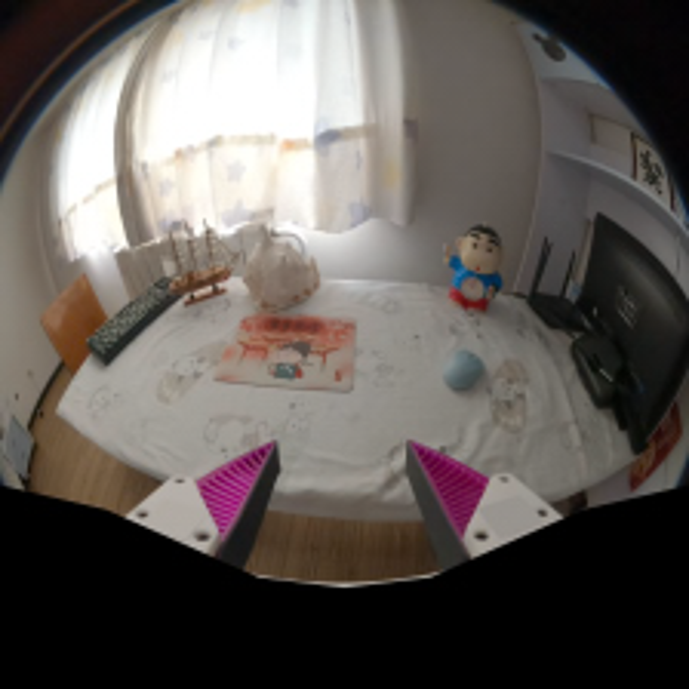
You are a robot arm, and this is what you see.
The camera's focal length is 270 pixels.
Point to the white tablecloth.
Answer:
370,416
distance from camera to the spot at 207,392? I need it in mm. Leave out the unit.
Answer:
432
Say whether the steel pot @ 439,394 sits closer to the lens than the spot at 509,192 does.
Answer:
No steel pot in this image.
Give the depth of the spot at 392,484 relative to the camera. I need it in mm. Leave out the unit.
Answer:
327
